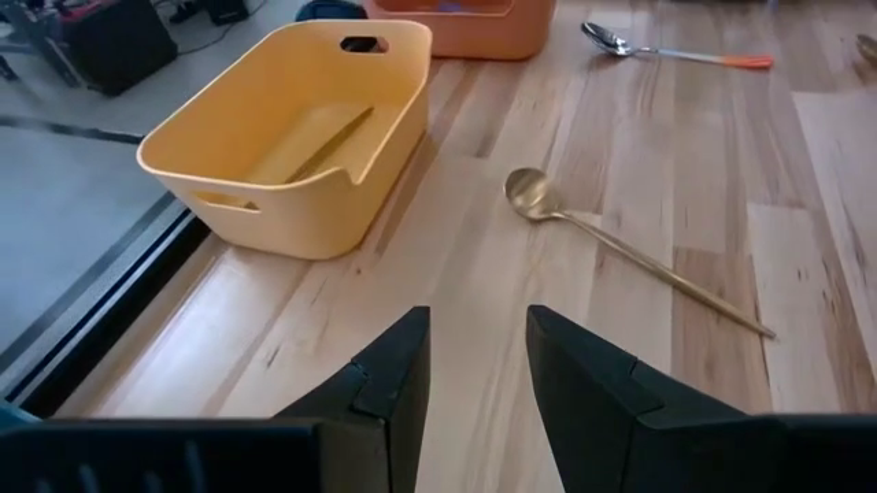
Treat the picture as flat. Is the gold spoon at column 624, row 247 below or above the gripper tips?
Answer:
In the picture, the gold spoon at column 624, row 247 is above the gripper tips.
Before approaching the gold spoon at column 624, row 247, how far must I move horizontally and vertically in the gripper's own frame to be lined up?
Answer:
It's 104 millimeters right and 37 millimeters down in the gripper's frame.
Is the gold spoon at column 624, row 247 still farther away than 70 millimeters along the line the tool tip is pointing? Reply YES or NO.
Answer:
YES
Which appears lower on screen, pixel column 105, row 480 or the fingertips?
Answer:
In the frame, pixel column 105, row 480 appears lower than the fingertips.
